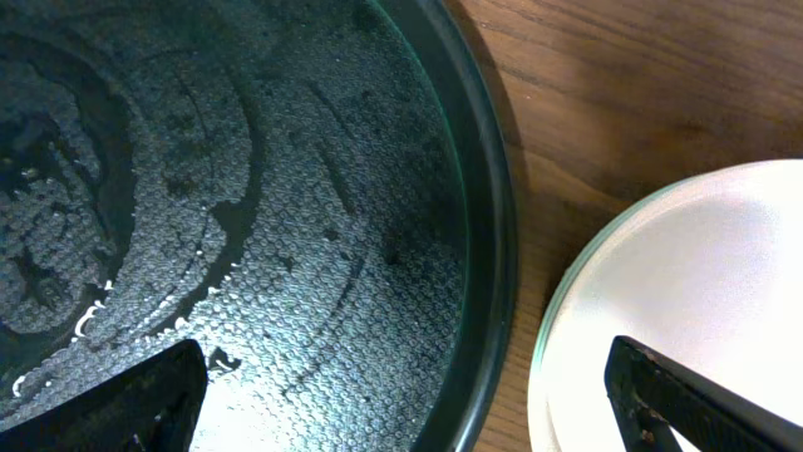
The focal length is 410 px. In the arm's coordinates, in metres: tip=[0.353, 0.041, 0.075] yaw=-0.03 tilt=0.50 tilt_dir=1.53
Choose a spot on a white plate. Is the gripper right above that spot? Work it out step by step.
White plate: pixel (685, 289)
Going straight down, the gripper lands at: (397, 317)
Error right in the picture ≈ 0.126 m
Error up in the picture ≈ 0.013 m
Picture right, in the arm's axes = (cos(yaw), sin(yaw)) = (cos(-0.03), sin(-0.03)) = (1.000, -0.030)
Picture up, in the arm's axes = (-sin(yaw), cos(yaw)) = (0.030, 1.000)
Move = error right × picture right + error up × picture up = 0.126 × (1.000, -0.030) + 0.013 × (0.030, 1.000) = (0.126, 0.009) m
Target = tip + move = (0.353, 0.041) + (0.126, 0.009) = (0.479, 0.050) m
Distance to move = √(0.126² + 0.009²) = 0.126 m
Lined up (within 0.02 m)? 0.126 ≥ 0.02, so no
